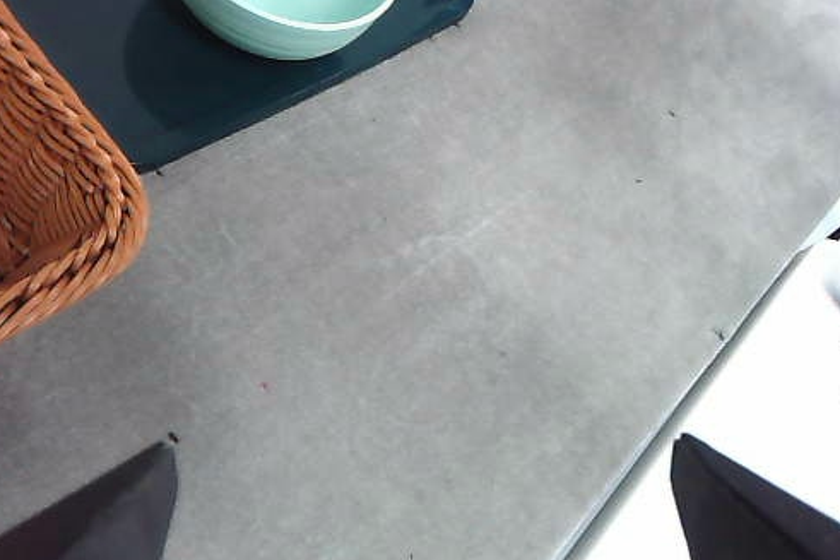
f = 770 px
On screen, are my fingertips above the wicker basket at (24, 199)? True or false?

False

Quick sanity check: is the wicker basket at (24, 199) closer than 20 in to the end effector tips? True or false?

True

